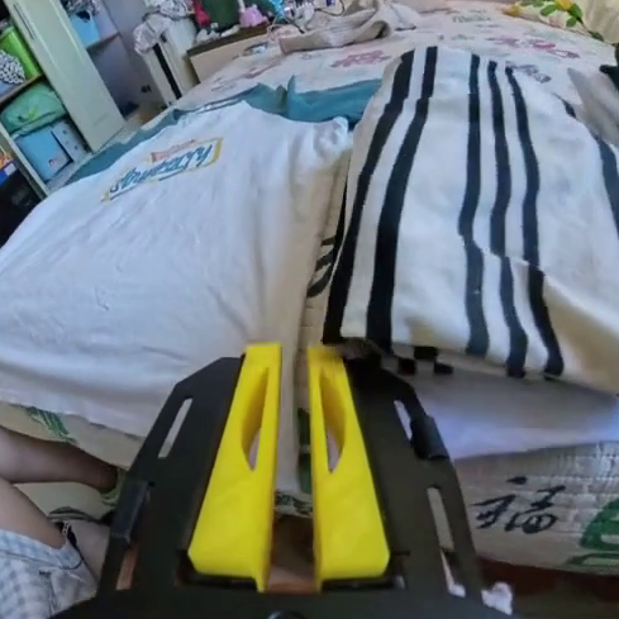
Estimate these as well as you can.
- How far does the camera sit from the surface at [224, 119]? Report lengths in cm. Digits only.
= 55.2
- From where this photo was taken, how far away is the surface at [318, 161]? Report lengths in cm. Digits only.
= 37.0
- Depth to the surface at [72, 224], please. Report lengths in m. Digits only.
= 0.454
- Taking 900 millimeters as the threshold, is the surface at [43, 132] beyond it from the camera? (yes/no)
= Yes
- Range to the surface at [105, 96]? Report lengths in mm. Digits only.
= 2111
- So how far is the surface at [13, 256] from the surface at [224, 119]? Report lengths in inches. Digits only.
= 16.1
